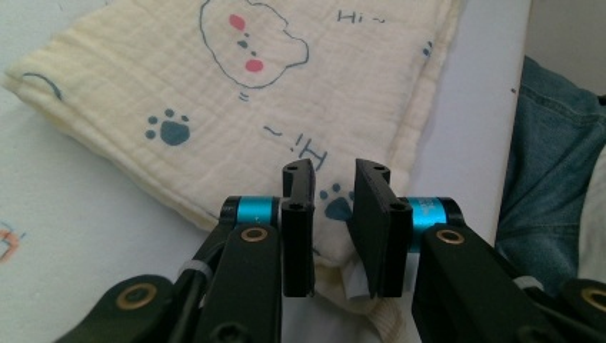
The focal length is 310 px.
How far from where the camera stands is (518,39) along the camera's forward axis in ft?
0.637

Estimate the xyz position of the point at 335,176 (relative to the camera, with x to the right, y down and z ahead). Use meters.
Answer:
(0.013, 0.002, 0.125)

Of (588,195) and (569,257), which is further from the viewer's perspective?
(588,195)

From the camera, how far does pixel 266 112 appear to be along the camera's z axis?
0.458 ft

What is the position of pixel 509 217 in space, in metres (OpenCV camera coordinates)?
(0.159, 0.036, 0.237)

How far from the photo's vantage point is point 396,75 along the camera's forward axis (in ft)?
0.534

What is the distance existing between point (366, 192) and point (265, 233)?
0.103 feet

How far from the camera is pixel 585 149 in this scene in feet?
0.852

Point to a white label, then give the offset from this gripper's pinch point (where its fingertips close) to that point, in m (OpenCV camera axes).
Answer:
(355, 285), offset (0.006, 0.026, -0.023)

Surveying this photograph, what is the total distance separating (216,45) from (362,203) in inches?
4.23

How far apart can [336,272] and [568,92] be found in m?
0.336

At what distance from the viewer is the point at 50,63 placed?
0.115 metres

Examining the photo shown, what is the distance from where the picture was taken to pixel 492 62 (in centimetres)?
17.9

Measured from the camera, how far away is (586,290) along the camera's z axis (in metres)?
0.055

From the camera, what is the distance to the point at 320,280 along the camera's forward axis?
9.2 cm

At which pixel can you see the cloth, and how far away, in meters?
[236, 107], 0.137 meters

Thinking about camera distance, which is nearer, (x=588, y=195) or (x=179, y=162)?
(x=179, y=162)

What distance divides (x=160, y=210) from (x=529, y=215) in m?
0.255
